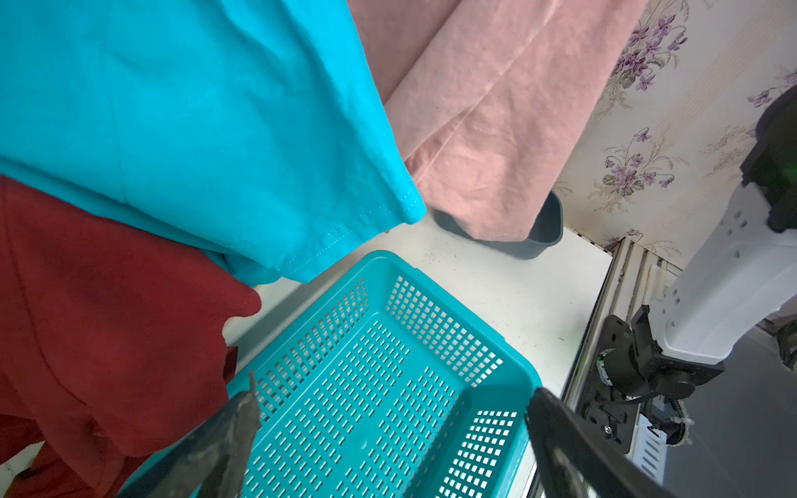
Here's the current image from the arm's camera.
**How far across, left or right, is the basket near (397, 389) from the jaws in centimeters?**
right 0.5 centimeters

**please estimate depth for the basket near (397, 389)
Give it in centimeters.**
approximately 39.0 centimeters

